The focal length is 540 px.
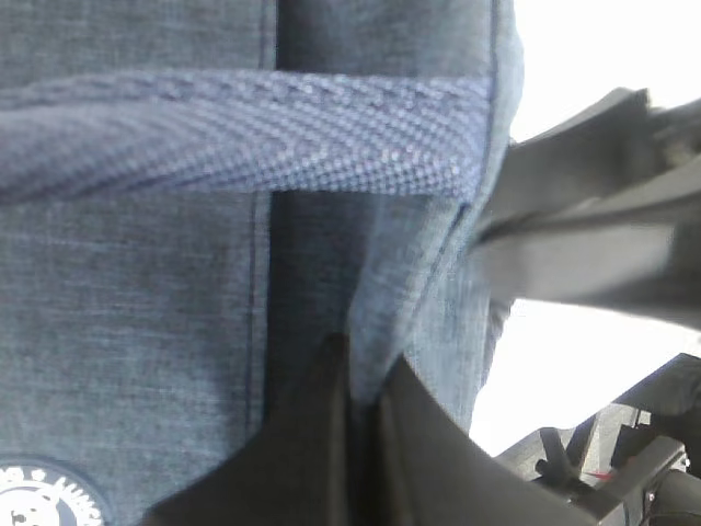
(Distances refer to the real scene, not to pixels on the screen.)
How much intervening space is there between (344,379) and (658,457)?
568 mm

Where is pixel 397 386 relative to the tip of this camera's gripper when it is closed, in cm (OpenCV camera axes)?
(0.6, -0.7, -2.6)

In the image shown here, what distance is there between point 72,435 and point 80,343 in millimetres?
21

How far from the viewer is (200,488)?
0.063 meters

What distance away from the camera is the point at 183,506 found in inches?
2.27

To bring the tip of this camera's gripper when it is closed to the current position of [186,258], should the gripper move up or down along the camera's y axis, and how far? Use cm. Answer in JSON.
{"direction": "up", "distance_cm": 2.9}

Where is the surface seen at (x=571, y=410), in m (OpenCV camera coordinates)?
(0.191, 0.143, 0.471)

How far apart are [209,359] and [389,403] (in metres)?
0.051

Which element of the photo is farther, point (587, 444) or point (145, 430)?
point (587, 444)

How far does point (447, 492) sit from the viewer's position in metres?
0.063

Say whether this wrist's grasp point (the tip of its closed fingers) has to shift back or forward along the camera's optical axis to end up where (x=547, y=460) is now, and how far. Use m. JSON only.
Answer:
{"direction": "forward", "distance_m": 1.465}

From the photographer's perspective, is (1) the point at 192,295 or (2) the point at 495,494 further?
(1) the point at 192,295

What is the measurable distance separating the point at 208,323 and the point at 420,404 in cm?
5.5

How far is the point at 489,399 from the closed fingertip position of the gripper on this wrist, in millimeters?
322

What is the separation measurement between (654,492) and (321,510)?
58.3 centimetres

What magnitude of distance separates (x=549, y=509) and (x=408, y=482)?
0.052 ft

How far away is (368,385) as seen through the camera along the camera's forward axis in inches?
3.86

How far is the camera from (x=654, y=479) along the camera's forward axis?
519 mm

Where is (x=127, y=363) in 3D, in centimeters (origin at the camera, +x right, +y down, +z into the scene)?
(-4.9, 2.6, 11.9)

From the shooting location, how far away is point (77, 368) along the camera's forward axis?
118 millimetres

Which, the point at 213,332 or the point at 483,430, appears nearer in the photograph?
the point at 213,332

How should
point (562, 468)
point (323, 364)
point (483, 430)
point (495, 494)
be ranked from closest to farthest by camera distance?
1. point (495, 494)
2. point (323, 364)
3. point (483, 430)
4. point (562, 468)

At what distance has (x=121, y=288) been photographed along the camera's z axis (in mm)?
117

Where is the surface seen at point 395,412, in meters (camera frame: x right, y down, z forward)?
(0.007, 0.026, 0.085)

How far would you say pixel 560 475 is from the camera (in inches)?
60.57

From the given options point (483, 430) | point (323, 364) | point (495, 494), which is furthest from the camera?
point (483, 430)

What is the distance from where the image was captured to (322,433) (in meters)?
0.078
